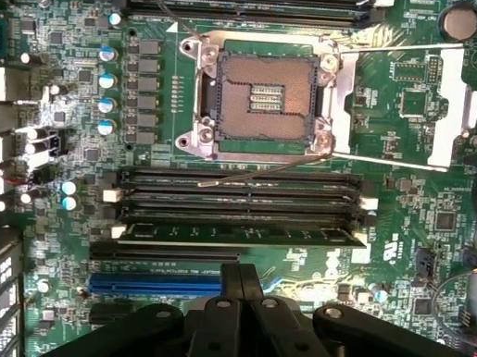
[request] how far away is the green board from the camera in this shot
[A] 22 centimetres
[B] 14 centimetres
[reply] A
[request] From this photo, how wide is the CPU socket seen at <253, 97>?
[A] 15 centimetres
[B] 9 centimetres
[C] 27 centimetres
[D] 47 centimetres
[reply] B
